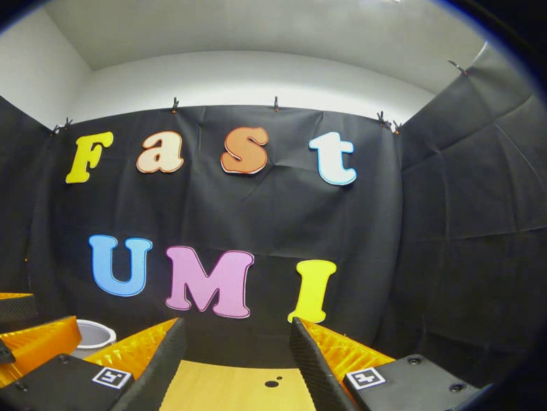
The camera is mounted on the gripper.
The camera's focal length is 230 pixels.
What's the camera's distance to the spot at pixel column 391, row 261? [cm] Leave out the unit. 87.7
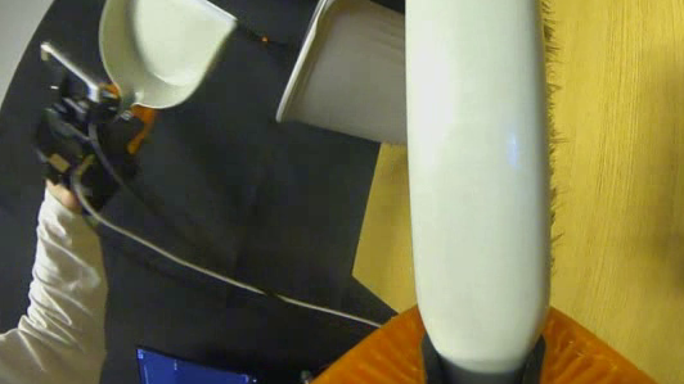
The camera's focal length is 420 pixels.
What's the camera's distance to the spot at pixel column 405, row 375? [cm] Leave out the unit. 9.8
